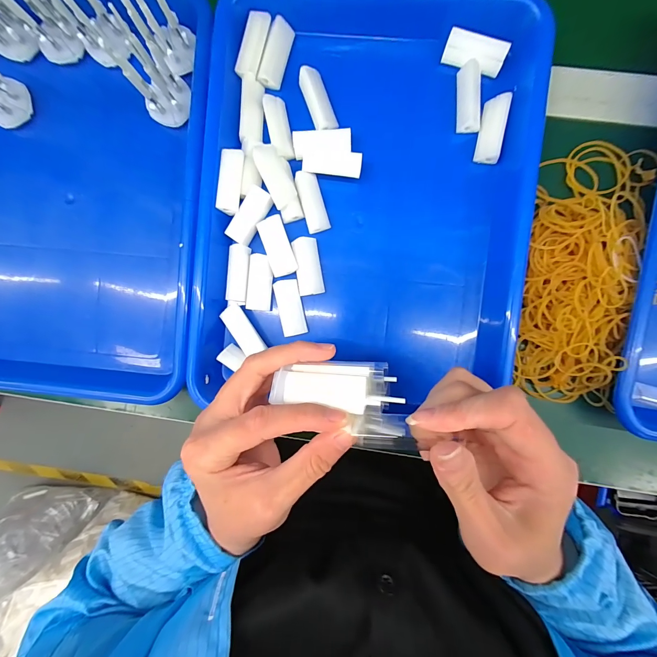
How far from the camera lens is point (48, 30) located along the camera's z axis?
24.5cm

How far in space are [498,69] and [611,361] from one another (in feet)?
0.790

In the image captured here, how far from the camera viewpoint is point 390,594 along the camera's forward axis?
0.550ft

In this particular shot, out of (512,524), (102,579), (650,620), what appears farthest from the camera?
(102,579)

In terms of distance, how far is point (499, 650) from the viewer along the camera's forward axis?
14.9 cm

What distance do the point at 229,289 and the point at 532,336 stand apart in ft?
0.806

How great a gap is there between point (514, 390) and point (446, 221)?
16.3cm

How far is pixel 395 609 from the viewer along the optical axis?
16.4cm

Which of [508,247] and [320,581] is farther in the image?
[508,247]

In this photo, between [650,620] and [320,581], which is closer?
[320,581]

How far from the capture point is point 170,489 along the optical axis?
214mm

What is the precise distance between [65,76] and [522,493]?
0.455 meters

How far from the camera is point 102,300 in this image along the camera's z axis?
0.891 ft

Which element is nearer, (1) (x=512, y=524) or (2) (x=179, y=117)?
(1) (x=512, y=524)

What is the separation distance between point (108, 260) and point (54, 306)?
6.2 cm

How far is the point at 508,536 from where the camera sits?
138 millimetres

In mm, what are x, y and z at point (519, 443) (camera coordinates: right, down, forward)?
(84, 50, 135)

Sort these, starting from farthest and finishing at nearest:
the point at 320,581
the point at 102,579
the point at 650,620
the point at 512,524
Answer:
the point at 102,579
the point at 650,620
the point at 320,581
the point at 512,524

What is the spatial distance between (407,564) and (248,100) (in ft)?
1.119

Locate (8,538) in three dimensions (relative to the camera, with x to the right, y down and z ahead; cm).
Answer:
(-89.0, 58.3, 86.0)

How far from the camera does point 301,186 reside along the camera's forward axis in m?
0.246

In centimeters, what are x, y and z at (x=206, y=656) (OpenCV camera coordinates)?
(-5.8, 15.5, 14.6)

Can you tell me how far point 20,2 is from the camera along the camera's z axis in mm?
229
